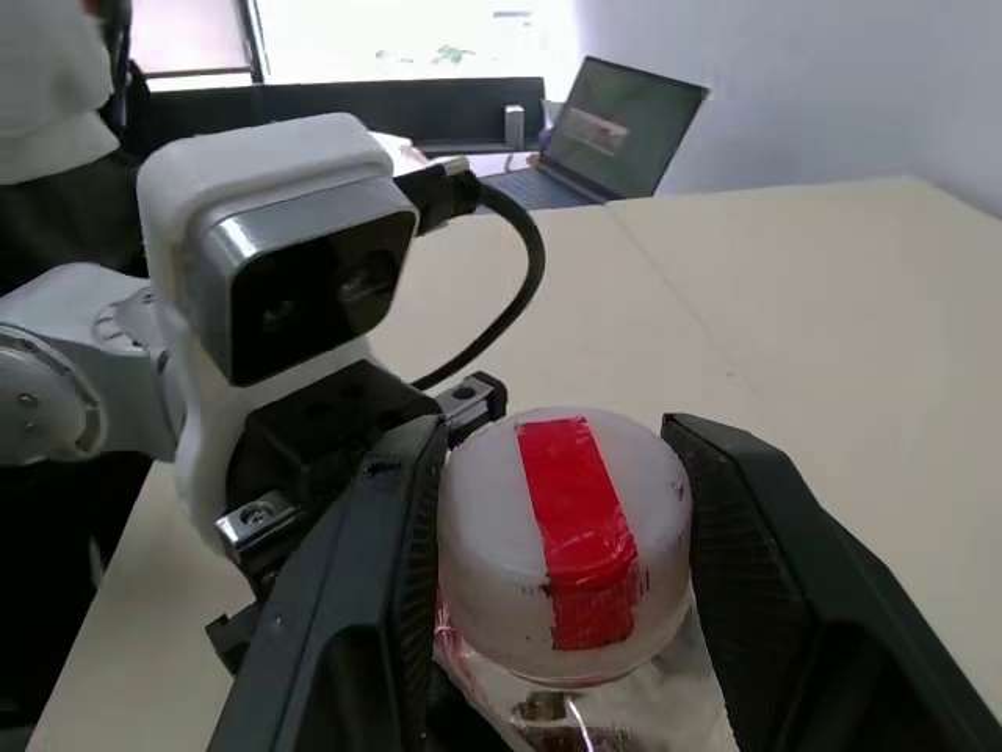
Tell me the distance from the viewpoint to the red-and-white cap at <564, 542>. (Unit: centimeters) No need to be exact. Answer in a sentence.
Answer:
In camera coordinates, the red-and-white cap at <564, 542> has a depth of 8 centimeters.
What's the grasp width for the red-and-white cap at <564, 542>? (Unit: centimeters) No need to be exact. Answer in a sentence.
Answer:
For the red-and-white cap at <564, 542>, the width is 3 centimeters.
